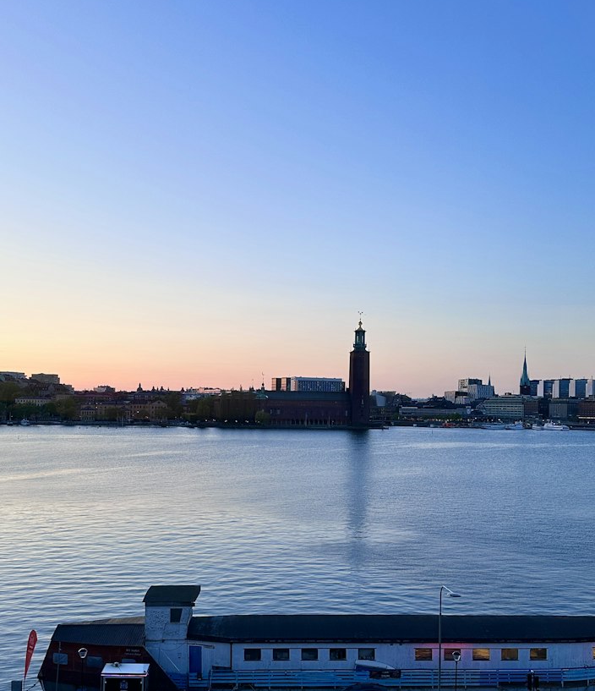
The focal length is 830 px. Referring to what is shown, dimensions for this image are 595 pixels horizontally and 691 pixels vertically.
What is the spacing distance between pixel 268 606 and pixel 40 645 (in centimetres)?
1374

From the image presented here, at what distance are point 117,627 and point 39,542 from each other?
135 feet

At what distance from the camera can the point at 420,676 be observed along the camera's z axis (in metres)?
30.8

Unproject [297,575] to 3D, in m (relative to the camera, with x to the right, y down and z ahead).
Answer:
(-0.06, 16.05, 58.45)

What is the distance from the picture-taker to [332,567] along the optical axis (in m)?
62.0

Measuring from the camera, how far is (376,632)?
3166 cm

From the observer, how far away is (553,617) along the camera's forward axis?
111 feet

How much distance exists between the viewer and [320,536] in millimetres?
75412

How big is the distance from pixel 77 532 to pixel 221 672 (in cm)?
4819

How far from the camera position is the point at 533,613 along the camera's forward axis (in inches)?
2008

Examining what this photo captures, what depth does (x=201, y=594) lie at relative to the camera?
52444 mm

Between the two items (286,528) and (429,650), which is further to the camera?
(286,528)

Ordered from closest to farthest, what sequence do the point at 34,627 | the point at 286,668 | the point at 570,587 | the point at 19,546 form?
1. the point at 286,668
2. the point at 34,627
3. the point at 570,587
4. the point at 19,546

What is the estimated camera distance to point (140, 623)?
107 ft

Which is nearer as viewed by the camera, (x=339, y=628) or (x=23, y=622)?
(x=339, y=628)

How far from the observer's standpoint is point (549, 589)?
56.6 metres

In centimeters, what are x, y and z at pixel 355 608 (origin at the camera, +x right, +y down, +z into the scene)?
(341, 1561, 4990)

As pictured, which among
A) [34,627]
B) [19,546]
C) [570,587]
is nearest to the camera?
[34,627]

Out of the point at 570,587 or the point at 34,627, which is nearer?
the point at 34,627

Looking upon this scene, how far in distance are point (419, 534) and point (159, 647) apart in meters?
51.2

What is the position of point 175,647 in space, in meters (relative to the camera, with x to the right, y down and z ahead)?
(-4.48, 11.04, 30.61)

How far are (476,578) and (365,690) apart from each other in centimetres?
3302

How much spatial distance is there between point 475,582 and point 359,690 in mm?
31852
